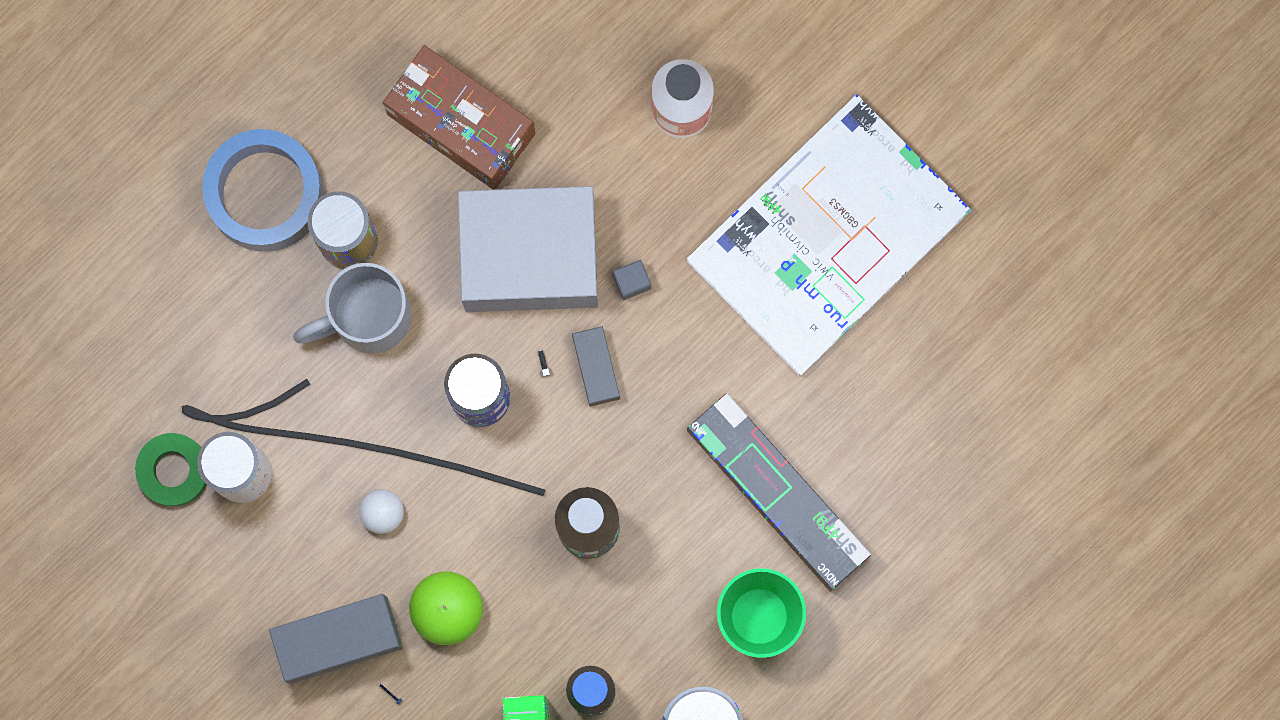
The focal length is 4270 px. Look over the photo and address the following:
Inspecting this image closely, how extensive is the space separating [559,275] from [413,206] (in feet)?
0.584

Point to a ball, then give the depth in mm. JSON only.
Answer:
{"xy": [381, 511], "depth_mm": 3760}

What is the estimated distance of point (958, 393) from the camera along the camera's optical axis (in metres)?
3.810

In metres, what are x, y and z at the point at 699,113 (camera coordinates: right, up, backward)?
(0.052, 0.215, -3.729)

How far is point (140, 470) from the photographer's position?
3785 millimetres

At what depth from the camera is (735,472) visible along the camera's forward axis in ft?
12.345

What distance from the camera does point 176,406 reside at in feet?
12.500

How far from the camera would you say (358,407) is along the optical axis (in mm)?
3810

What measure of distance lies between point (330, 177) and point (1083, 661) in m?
0.799

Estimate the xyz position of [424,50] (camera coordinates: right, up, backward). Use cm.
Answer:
(-19.0, 27.3, -376.5)

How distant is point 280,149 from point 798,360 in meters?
0.497

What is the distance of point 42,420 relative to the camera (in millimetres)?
3809

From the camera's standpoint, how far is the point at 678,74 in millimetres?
3690

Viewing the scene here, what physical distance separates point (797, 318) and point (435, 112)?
37.0 cm

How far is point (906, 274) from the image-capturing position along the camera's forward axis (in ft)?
12.534
